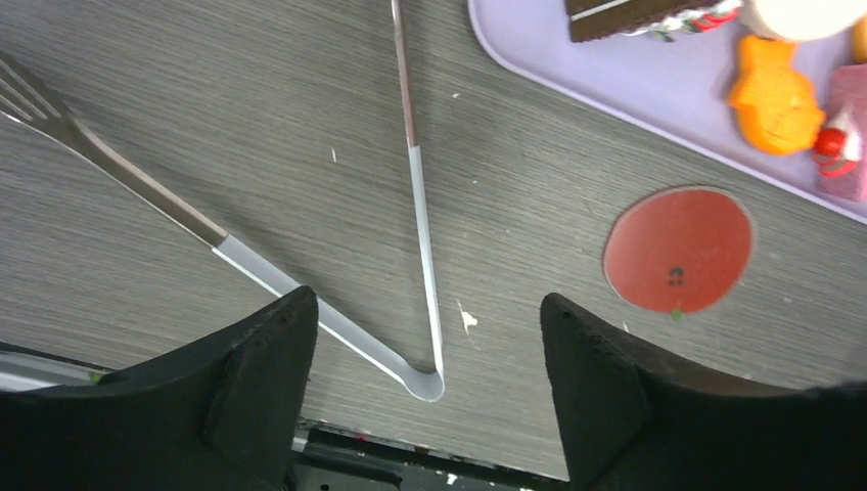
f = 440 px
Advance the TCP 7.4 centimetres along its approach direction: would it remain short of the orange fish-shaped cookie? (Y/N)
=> Y
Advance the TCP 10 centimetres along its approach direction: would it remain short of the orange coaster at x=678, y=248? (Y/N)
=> N
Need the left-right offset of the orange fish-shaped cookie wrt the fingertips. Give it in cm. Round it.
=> With respect to the gripper tips, the lateral displacement of the orange fish-shaped cookie is 17 centimetres right.
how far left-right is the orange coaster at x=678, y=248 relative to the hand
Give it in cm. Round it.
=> The horizontal offset in the image from the tool tip to the orange coaster at x=678, y=248 is 14 centimetres right.
